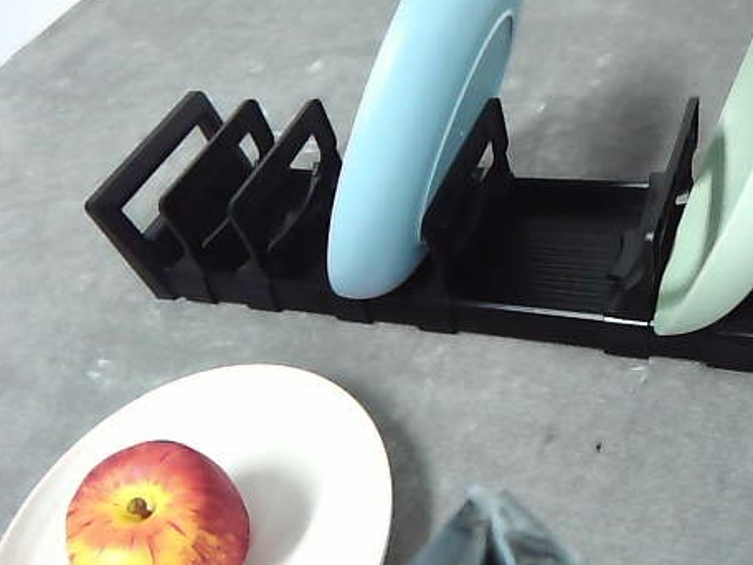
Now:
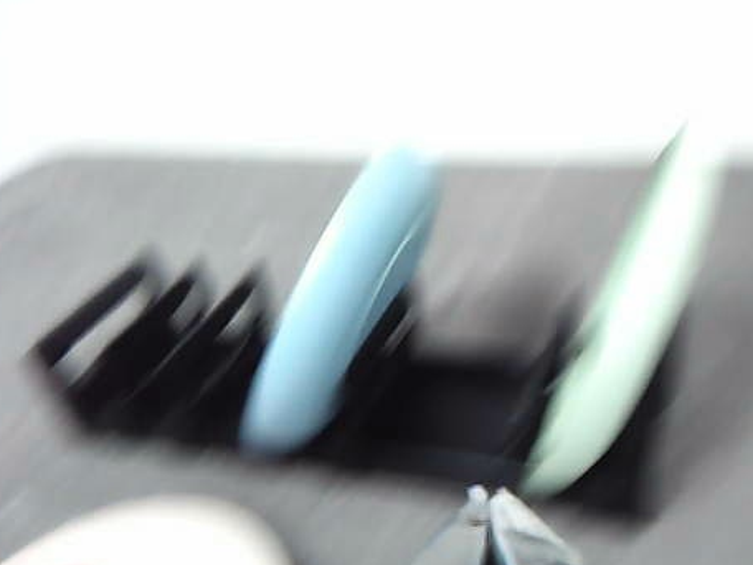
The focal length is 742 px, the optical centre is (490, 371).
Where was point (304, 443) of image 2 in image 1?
[385, 298]
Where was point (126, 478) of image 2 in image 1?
[208, 337]
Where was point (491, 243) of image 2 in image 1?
[586, 48]
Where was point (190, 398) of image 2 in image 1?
[264, 249]
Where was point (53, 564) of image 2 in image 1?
[144, 429]
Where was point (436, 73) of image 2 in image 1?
out of view
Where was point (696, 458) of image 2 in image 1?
out of view
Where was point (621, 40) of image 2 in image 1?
out of view
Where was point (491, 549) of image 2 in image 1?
on the gripper
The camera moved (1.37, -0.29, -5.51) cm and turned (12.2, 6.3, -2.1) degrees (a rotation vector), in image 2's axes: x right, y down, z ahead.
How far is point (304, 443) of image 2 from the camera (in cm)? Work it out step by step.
In image 1: (385, 298)
Lens distortion: small
With the camera's turn undone = (385, 298) rotated by (-12.2, -6.3, 2.1) degrees = (300, 451)
Parallax in y = 451 - 443 = 8 px, too small to triangulate
Depth by eye ≈ 45.0 cm
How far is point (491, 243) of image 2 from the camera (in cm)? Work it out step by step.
In image 1: (586, 48)
Lens distortion: small
With the camera's turn undone = (586, 48) rotated by (-12.2, -6.3, 2.1) degrees = (508, 226)
Parallax in x = 508 - 491 = 17 px
Pixels from centre = 508 - 490 = 18 px
Depth = (focal length × move right - pixels from centre × move ahead) / parallax = (742 × 1.37 - 18 × (-5.51)) / 17 = (1016.54 - (-99.18)) / 17 = 1115.72 / 17 = 65.6 cm
